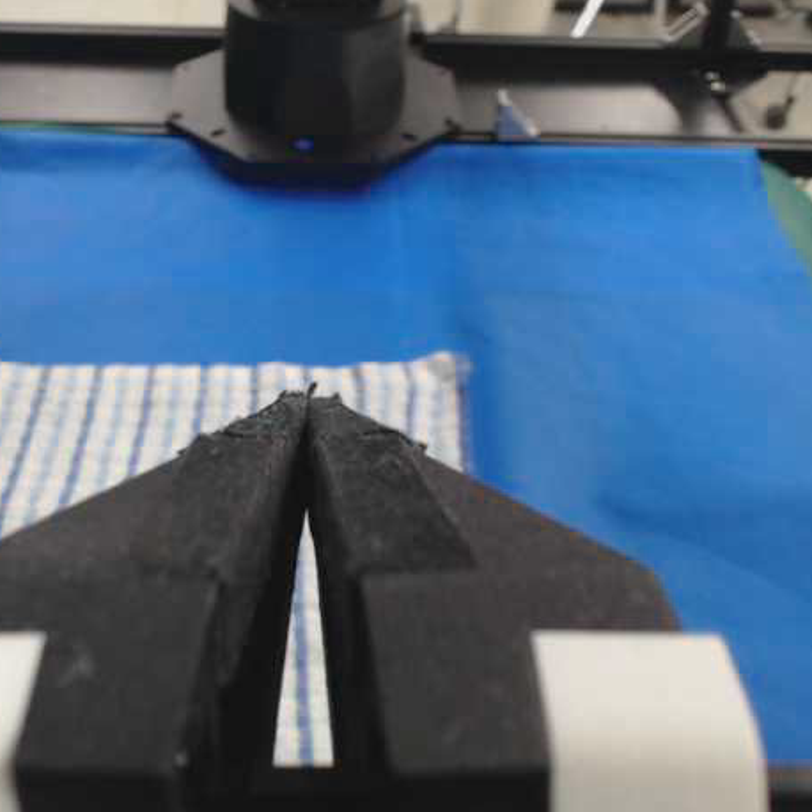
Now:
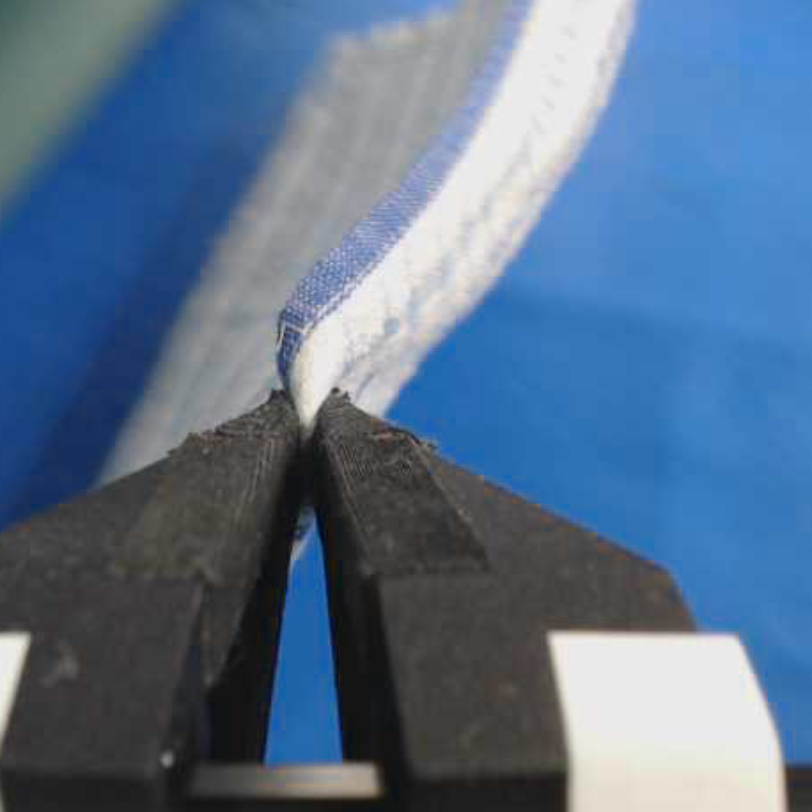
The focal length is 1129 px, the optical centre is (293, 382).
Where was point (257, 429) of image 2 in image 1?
on the gripper
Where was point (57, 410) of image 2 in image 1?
out of view
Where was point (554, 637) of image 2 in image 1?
on the gripper
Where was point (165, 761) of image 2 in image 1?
on the gripper
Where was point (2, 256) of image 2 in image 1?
out of view
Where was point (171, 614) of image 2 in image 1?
on the gripper
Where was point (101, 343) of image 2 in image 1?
out of view
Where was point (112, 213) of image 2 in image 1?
out of view
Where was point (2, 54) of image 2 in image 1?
out of view
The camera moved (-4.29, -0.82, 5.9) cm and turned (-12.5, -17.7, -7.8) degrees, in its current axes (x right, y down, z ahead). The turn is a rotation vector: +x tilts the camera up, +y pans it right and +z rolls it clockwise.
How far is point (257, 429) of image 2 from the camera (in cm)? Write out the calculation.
Match in image 1: it moves with the camera, so can't triangulate
Depth ≈ 14.1 cm
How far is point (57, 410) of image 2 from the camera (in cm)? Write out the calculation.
Match in image 1: out of view, so can't triangulate
Depth ≈ 41.1 cm
